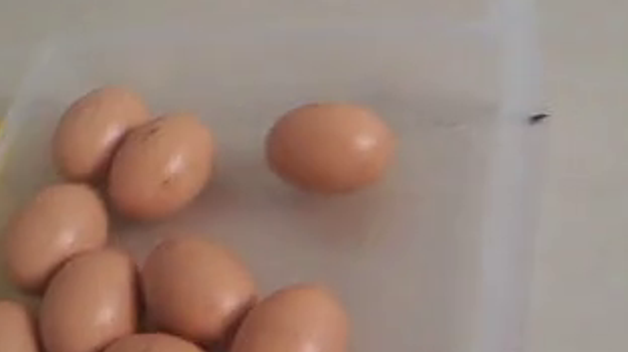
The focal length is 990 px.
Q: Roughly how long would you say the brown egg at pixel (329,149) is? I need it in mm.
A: The real-world length of the brown egg at pixel (329,149) comes to approximately 57 mm.
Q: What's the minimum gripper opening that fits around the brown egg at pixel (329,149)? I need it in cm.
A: Width-wise, the brown egg at pixel (329,149) comes in at 3.9 cm.
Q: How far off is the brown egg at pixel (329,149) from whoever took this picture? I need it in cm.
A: In camera coordinates, the brown egg at pixel (329,149) has a depth of 42.7 cm.
